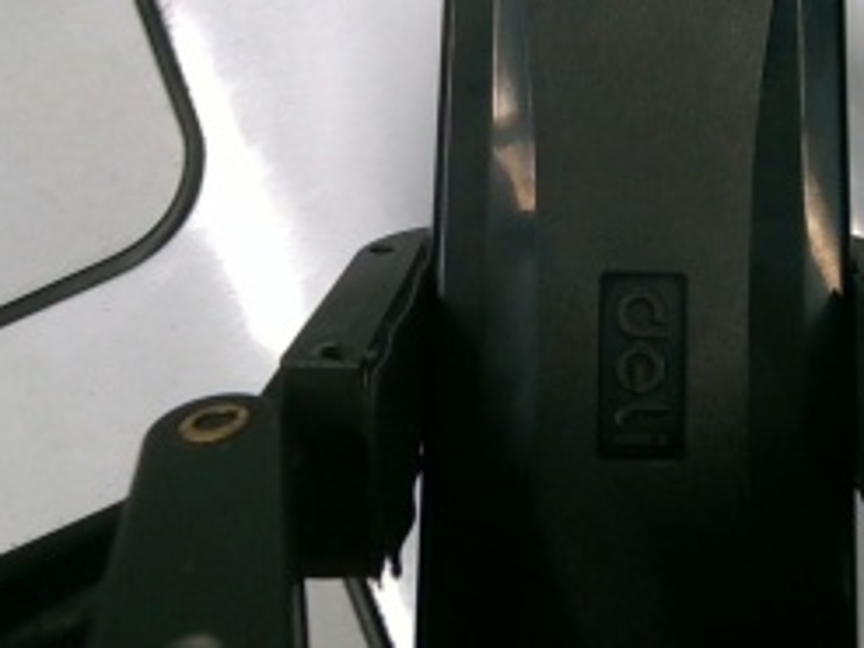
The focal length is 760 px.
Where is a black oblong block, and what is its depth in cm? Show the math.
Location: (638, 506)
Edge pixels: (440, 248), (845, 254)
Span in pixels = sqrt((845 - 440)^2 + (254 - 248)^2) = 405 px
Physical span: about 4.2 cm
Distance from the camera = focal length * physical span / span in pixels = 760 * 4.2 / 405 = 7.9 cm
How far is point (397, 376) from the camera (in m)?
0.068
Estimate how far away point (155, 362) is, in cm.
12.8
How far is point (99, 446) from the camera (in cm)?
12.5
